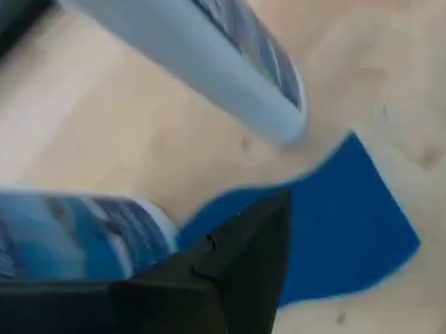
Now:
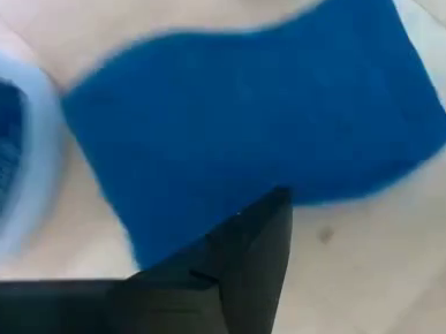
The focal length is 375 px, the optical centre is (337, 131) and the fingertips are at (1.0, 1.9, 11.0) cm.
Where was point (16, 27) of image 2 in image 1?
[147, 186]
